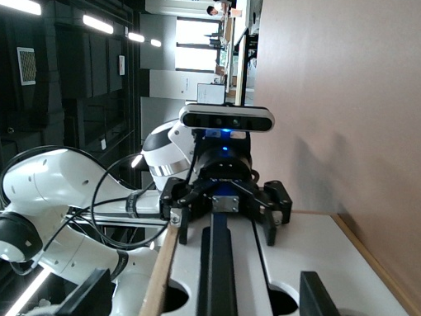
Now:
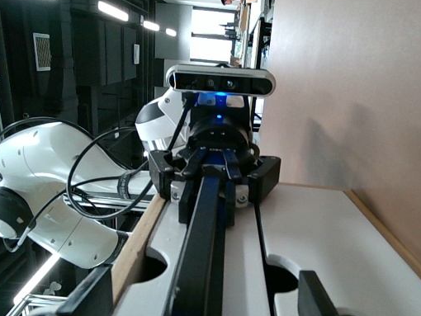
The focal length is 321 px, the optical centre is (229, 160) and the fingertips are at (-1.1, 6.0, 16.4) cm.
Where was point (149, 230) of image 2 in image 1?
[168, 264]
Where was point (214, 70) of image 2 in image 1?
[221, 110]
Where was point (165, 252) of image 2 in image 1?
[185, 283]
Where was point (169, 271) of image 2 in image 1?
[192, 301]
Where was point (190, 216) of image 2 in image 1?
[207, 249]
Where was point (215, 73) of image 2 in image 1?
[223, 113]
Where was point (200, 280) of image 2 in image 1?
[226, 312]
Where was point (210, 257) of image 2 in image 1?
[230, 289]
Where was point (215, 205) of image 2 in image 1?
[226, 236]
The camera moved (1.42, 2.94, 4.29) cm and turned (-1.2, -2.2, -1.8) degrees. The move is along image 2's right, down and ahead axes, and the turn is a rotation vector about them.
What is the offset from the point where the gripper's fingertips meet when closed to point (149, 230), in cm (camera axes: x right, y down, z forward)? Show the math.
Match in image 1: (168, 264)
Lens distortion: small
Without the rotation = (168, 264) rotated by (1.2, 2.2, 1.8) degrees = (178, 254)
Parallax in x = 178 − 149 = 29 px
Pixels from centre = 178 − 229 = -51 px
Depth = (focal length × move right − pixels from centre × move ahead) ÷ parallax = (321 × 1.42 − (-51) × 4.29) ÷ 29 = (455.82 − (-218.79)) ÷ 29 = 674.61 ÷ 29 = 23.3 cm
Right of the camera = (x − centre x) × depth ÷ focal length = (149 − 229) × 23.3 ÷ 321 = -5.8 cm
Down from the camera = (y − centre y) × depth ÷ focal length = (230 − 160) × 23.3 ÷ 321 = 5.1 cm
From the fingertips = (right, down, depth) − fingertips = (-5.8, 5.1, 23.3) − (-1.1, 6.0, 16.4) = (-4.7, -0.9, 6.9) cm
Between the fingers? no
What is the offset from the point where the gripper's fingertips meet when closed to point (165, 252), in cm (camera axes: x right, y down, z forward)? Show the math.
Match in image 1: (185, 283)
Lens distortion: small
Without the rotation = (185, 283) rotated by (1.2, 2.2, 1.8) degrees = (194, 274)
Parallax in x = 194 − 165 = 29 px
Pixels from centre = 194 − 229 = -35 px
Depth = (focal length × move right − pixels from centre × move ahead) ÷ parallax = (321 × 1.42 − (-35) × 4.29) ÷ 29 = (455.82 − (-150.15)) ÷ 29 = 605.97 ÷ 29 = 20.9 cm
Right of the camera = (x − centre x) × depth ÷ focal length = (165 − 229) × 20.9 ÷ 321 = -4.2 cm
Down from the camera = (y − centre y) × depth ÷ focal length = (252 − 160) × 20.9 ÷ 321 = 6.0 cm
From the fingertips = (right, down, depth) − fingertips = (-4.2, 6.0, 20.9) − (-1.1, 6.0, 16.4) = (-3.1, 0.0, 4.5) cm
Between the fingers? no
